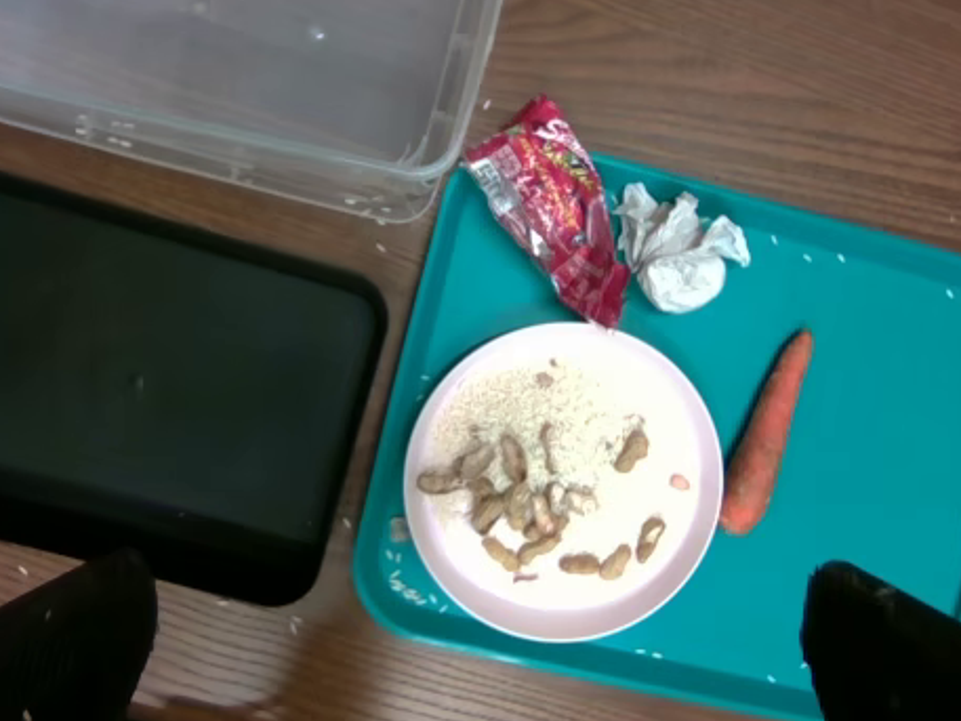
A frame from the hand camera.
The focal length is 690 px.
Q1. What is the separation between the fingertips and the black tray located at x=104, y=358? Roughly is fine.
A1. 37 centimeters

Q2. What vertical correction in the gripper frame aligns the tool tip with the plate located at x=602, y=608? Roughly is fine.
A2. down 25 centimeters

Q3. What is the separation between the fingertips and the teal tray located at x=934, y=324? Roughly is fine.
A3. 45 centimeters

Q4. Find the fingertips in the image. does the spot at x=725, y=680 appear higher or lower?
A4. lower

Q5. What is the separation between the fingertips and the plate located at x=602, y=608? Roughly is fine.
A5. 34 centimeters

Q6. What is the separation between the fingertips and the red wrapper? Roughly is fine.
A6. 32 centimeters

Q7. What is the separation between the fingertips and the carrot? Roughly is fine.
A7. 34 centimeters

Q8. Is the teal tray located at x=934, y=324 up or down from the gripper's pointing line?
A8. down

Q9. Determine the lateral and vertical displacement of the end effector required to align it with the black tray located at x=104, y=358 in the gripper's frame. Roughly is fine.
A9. left 22 centimeters, down 11 centimeters

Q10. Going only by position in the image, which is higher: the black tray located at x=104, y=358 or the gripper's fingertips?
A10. the black tray located at x=104, y=358

